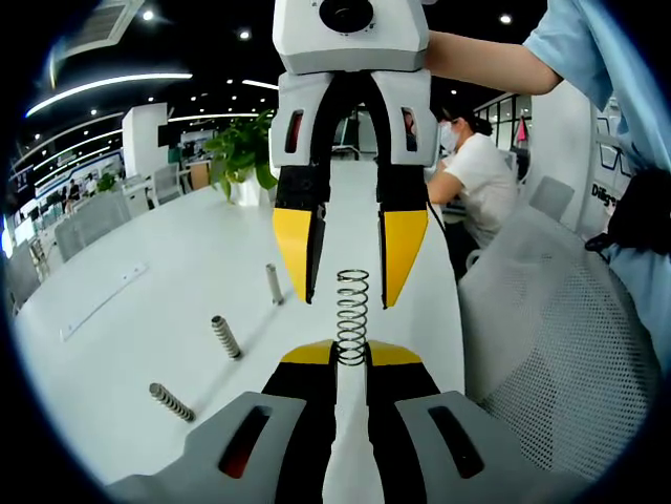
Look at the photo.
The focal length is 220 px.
Using depth, how far is the bare pin at (275, 284) from the person at (471, 177)? Report lengths in cm. Just the number. Answer: 73.6
Compared with the person at (471, 177), is the bare pin at (275, 284) closer to the camera? Answer: yes
distance camera the surface at (462, 285)
Report lengths in cm. Just the number. Answer: 30.1
How much distance separates the camera from the surface at (463, 153)? Report lengths in cm. Just the number. Answer: 68.1
How far into the scene is the surface at (265, 294), counting from the camera? Report lengths in cm. Just the number. Answer: 29.5
